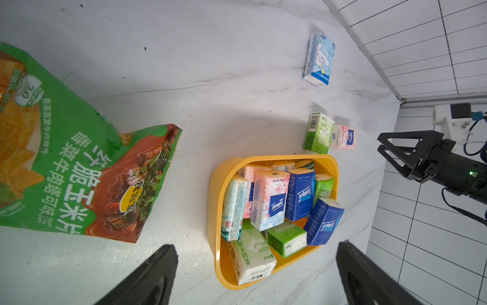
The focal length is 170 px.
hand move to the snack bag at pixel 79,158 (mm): 121 to the left, then 31 up, then 43 forward
